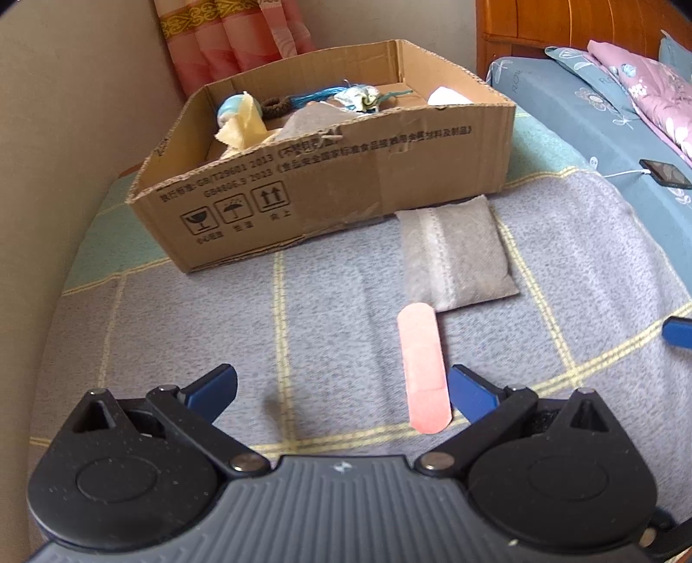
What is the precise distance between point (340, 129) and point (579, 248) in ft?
0.573

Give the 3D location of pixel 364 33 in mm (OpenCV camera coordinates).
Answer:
(77, -880, 846)

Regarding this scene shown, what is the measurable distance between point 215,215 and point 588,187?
0.287 metres

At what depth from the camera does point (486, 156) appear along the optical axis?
0.182 m

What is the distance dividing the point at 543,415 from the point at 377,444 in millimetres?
84

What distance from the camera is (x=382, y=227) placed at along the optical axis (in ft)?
0.709

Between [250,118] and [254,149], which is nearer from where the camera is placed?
[254,149]

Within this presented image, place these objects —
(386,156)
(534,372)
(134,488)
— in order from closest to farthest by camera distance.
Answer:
(134,488) < (534,372) < (386,156)

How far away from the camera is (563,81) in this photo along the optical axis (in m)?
0.621

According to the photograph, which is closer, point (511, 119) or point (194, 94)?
point (511, 119)

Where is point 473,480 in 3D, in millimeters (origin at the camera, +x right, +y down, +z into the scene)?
(24, 35, 49)

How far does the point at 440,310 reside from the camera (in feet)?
0.549

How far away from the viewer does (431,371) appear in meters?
0.153

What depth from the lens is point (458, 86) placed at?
0.215m

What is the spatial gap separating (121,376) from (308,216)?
17.1 centimetres

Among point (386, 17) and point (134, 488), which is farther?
point (386, 17)

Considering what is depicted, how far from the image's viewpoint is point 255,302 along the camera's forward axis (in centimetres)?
19.6

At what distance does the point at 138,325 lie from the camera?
0.666 ft

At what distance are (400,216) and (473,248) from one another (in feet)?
0.178

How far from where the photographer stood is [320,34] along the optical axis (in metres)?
0.832

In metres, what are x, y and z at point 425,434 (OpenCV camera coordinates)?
(0.039, 0.067, 0.137)

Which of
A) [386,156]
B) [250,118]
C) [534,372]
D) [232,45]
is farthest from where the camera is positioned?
[232,45]

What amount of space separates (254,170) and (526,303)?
0.562 feet
